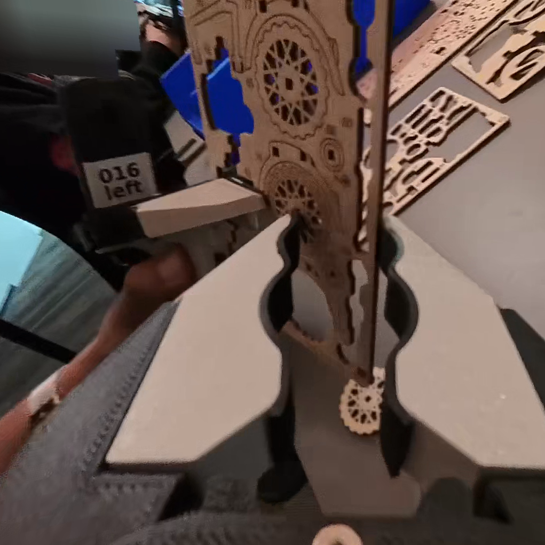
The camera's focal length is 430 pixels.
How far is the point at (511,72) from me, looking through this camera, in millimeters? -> Approx. 272 mm.
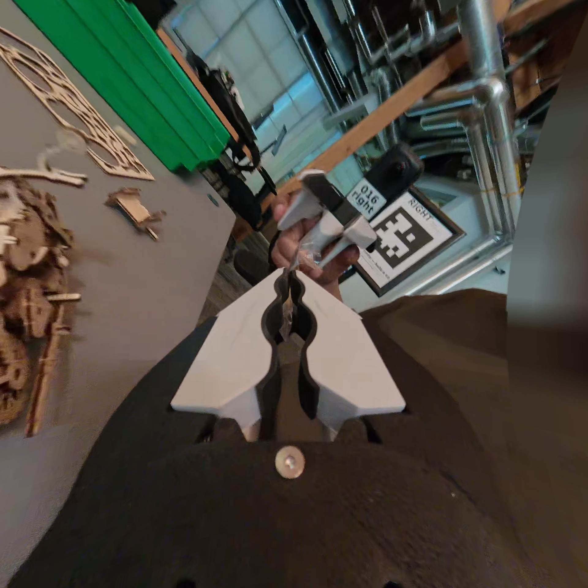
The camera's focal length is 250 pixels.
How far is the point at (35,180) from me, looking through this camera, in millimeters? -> Approx. 176 mm.
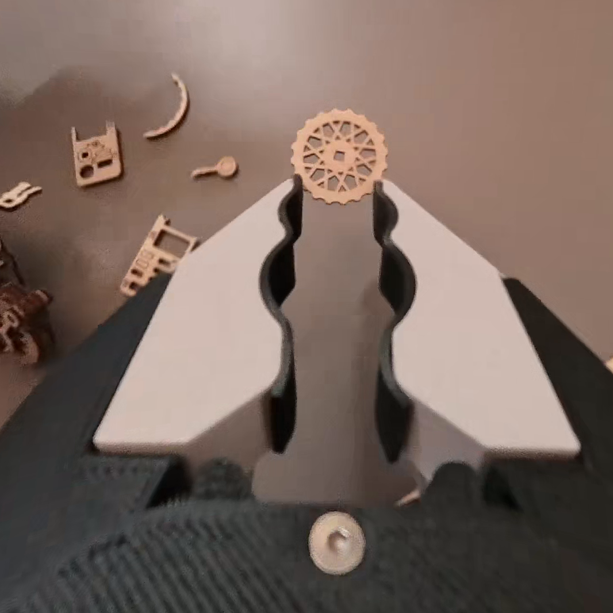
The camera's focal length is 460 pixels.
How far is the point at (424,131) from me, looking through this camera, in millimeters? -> Approx. 198 mm.
